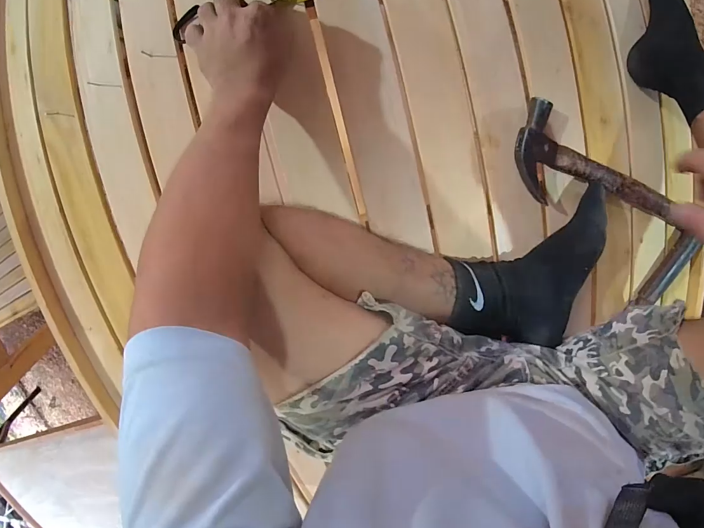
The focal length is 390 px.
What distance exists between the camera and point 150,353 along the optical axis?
0.659ft

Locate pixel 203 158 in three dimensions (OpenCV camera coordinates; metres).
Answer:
(-0.113, -0.082, 0.276)

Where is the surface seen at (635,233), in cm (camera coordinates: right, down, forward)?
(42.0, -6.0, 47.3)

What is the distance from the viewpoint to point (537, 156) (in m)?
0.410

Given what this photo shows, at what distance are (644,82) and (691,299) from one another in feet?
1.265

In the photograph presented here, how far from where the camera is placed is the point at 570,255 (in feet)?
1.397

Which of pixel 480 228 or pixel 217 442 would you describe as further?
pixel 480 228

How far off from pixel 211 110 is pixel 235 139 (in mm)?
47

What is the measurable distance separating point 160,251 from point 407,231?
303 millimetres

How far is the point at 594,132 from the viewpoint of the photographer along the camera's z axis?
16.85 inches

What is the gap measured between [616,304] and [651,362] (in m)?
0.234

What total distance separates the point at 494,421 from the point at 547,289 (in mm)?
204

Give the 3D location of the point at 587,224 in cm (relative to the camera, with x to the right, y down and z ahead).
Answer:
(28.3, -5.6, 41.2)

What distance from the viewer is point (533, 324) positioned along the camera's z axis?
429 millimetres

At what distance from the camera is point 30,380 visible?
180.5cm

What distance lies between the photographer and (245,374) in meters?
0.215

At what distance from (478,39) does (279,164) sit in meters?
0.280

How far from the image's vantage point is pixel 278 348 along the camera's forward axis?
1.091 feet

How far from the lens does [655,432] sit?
28.6 cm
